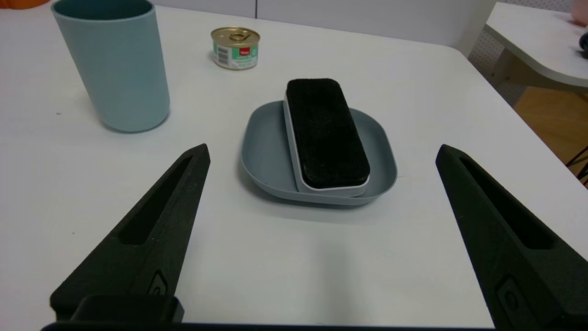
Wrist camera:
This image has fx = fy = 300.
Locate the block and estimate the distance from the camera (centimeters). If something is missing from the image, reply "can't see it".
column 325, row 131, 25.6 centimeters
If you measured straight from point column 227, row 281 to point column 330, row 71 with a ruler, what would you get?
about 34.7 centimeters
